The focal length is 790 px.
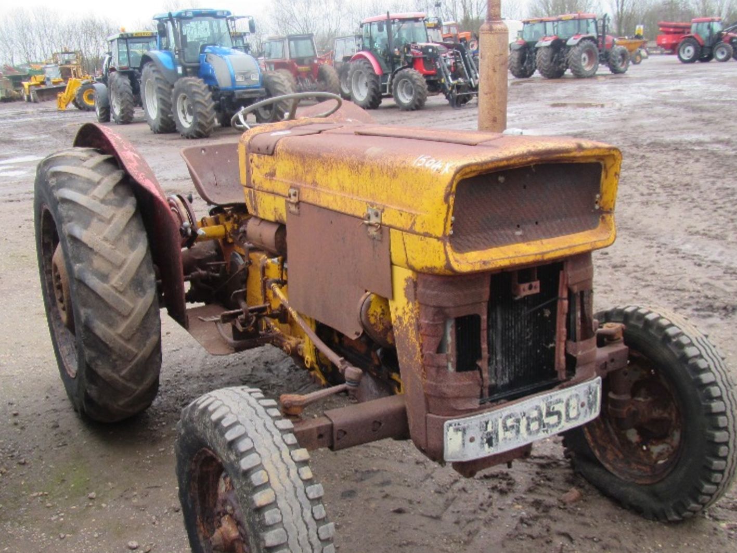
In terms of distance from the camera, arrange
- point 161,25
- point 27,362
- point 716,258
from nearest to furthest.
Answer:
1. point 27,362
2. point 716,258
3. point 161,25

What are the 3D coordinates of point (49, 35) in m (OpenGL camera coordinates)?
(-23.90, 18.09, -58.71)

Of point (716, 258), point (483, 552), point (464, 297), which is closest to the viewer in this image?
point (464, 297)

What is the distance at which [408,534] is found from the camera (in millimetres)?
2906

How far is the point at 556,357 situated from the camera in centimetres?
255

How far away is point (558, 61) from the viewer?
2584 cm

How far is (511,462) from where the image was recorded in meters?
2.96

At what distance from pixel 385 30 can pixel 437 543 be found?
61.3 feet

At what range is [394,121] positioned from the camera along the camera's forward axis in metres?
16.6

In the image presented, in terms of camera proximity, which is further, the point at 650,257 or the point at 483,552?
the point at 650,257

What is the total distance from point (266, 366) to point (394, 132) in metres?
2.03

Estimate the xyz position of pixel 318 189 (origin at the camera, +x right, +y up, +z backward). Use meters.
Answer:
(-0.18, 0.31, -2.82)

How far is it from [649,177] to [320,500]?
7839 millimetres

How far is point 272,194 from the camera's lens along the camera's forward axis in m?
3.21

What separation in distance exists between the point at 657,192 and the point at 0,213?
24.1 ft

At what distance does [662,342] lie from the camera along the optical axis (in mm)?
2848

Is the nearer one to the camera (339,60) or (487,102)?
(487,102)

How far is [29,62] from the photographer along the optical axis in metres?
50.4

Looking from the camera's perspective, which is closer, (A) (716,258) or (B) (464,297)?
(B) (464,297)

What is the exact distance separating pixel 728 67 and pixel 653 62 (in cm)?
758

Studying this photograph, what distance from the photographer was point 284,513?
6.76 feet

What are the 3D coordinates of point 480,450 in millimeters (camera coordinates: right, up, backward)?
(336, -522, -2378)

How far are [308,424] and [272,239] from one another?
107 centimetres
